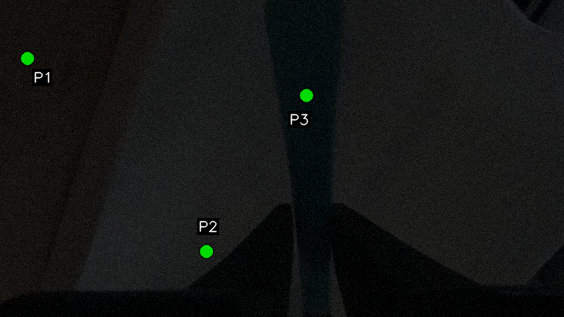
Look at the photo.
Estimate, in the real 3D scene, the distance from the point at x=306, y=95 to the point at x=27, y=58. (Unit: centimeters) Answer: 7.7 cm
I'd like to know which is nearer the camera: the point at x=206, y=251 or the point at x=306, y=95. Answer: the point at x=306, y=95
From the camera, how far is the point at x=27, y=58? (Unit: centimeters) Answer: 9.1 cm
